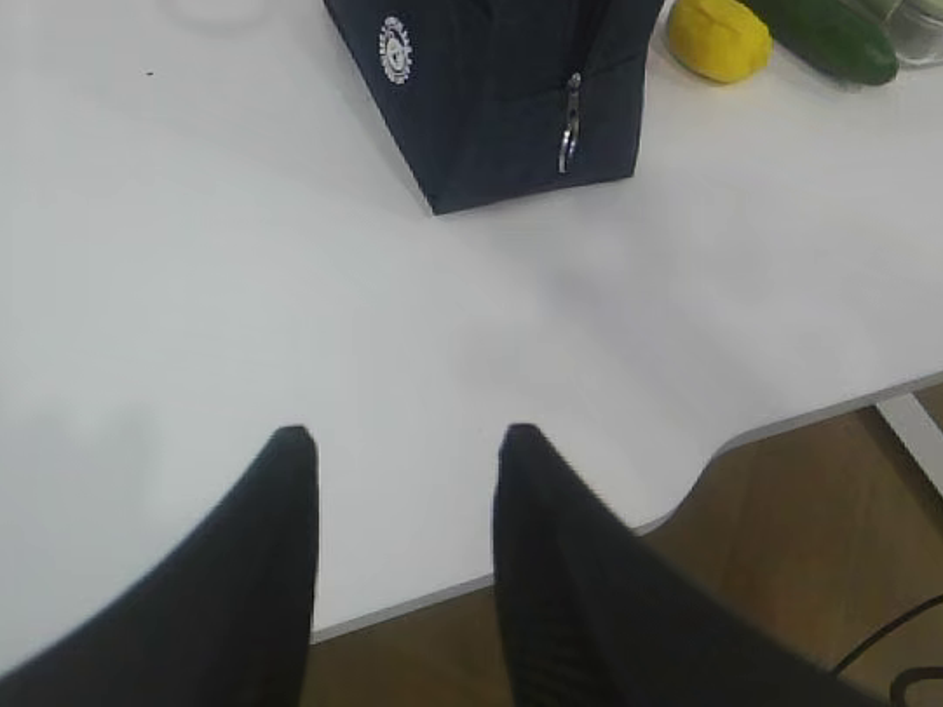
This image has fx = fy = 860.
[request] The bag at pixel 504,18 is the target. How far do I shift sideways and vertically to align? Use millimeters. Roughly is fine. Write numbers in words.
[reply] forty-six millimetres right, then thirty-seven millimetres up
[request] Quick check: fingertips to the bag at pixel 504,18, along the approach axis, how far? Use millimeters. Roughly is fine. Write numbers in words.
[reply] two hundred eighty-eight millimetres
